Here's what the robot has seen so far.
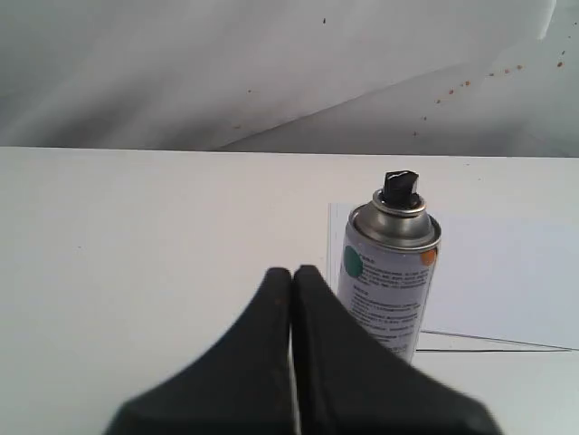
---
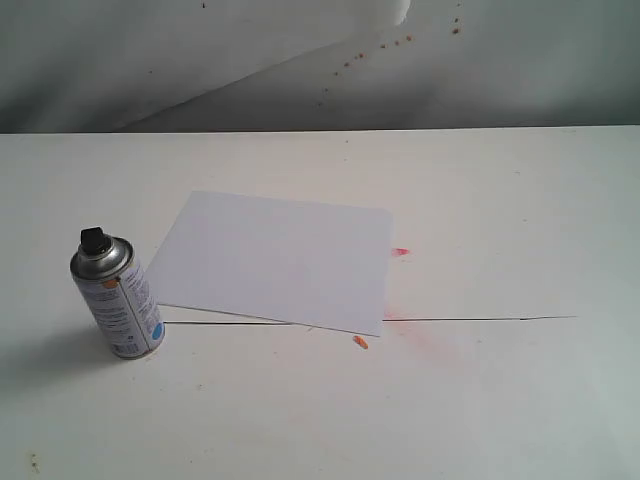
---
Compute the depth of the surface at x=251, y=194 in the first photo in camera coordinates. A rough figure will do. about 59 centimetres
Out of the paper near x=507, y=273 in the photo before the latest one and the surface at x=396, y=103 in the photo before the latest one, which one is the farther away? the surface at x=396, y=103 in the photo before the latest one
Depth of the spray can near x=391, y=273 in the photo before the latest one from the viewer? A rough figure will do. about 27 centimetres
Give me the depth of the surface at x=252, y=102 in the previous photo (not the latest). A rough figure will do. about 77 centimetres
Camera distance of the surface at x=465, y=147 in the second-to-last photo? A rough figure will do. about 85 centimetres
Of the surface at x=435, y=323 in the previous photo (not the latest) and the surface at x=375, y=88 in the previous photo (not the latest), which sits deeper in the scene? the surface at x=375, y=88 in the previous photo (not the latest)
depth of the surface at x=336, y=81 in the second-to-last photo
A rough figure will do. about 76 centimetres
